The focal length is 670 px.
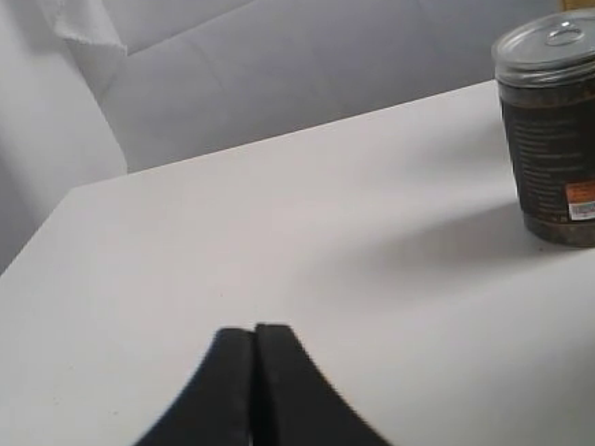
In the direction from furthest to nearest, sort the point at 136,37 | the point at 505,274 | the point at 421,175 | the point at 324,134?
the point at 136,37, the point at 324,134, the point at 421,175, the point at 505,274

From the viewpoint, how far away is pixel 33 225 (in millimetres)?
853

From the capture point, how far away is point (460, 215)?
47.0 centimetres

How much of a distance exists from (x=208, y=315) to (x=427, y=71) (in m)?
0.49

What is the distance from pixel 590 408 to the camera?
318 millimetres

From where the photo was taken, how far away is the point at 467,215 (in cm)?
46.8

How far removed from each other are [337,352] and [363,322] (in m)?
0.03

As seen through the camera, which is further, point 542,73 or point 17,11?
point 17,11

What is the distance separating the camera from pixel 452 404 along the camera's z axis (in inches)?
13.44

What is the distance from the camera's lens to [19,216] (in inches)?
33.69

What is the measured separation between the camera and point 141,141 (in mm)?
890

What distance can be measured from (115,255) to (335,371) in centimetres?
28.3

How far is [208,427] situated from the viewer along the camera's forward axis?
0.266 ft

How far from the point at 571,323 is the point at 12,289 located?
462 mm

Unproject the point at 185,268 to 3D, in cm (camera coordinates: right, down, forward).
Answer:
(-9.0, 3.7, 53.3)

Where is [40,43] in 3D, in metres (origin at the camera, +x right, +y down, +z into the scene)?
(-0.302, -0.211, 0.775)

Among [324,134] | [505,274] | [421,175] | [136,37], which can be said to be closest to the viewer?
[505,274]

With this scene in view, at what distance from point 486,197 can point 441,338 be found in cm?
13.8

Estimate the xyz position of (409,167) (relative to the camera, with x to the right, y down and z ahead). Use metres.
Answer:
(0.089, -0.044, 0.547)

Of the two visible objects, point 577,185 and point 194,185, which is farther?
point 194,185

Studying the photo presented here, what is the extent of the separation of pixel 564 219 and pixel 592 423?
4.99 inches

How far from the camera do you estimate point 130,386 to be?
0.43 meters

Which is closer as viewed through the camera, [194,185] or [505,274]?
[505,274]
